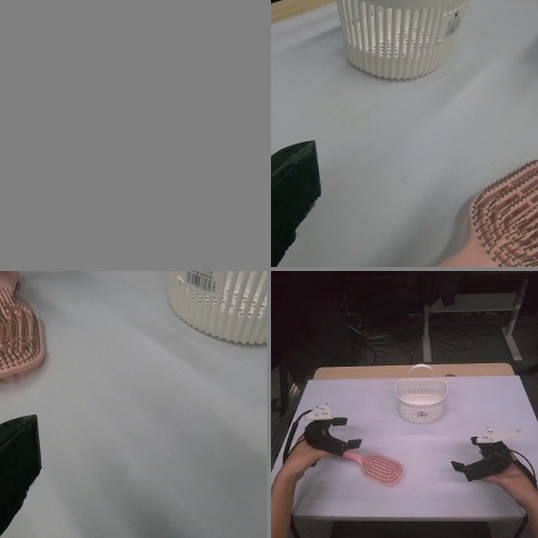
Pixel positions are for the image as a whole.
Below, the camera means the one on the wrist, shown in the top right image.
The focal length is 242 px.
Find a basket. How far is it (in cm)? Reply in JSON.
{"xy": [401, 33], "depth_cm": 22.7}
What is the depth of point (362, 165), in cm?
20.5
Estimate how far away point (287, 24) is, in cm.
33.1
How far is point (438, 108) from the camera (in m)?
0.259
